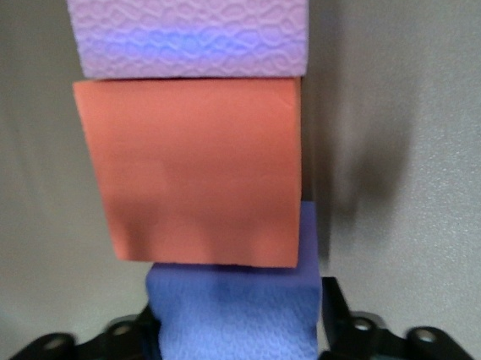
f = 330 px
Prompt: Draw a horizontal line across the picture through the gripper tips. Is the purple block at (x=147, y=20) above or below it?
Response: above

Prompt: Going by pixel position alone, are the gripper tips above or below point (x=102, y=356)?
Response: above

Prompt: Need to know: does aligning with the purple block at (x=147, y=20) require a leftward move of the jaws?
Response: yes

